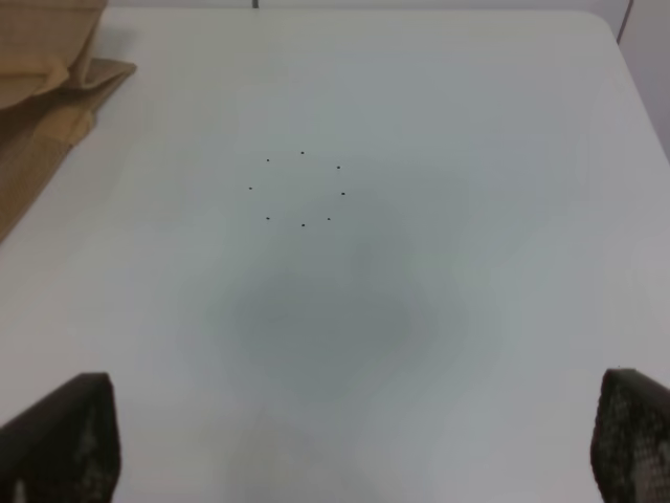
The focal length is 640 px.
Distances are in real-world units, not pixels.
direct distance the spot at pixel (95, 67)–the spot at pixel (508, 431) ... 48.9 centimeters
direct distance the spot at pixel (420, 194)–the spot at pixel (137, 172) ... 23.0 centimeters
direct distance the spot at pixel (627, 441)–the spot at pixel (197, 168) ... 46.4 centimeters
